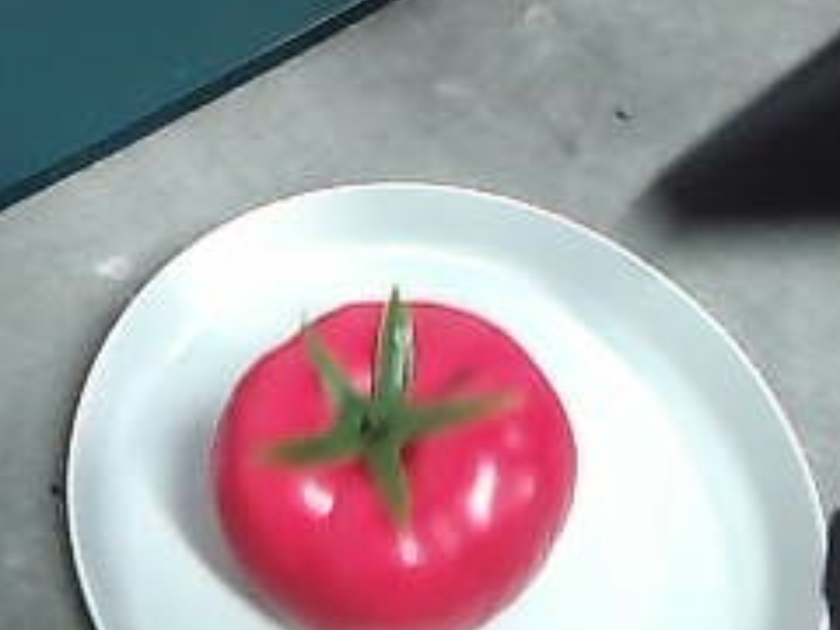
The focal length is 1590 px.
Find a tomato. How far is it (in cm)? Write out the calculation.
Pixel: (397, 456)
Opposite edges: (247, 573), (544, 375)
Apparent size = sqrt((544 - 247)**2 + (573 - 375)**2) = 357 px
Actual size ~ 8.4 cm
Depth = focal length * actual size / apparent size = 1590 * 8.4 / 357 = 37.4 cm
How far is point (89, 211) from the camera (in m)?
0.451
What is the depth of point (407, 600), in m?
0.348
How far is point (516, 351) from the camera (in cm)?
38.5
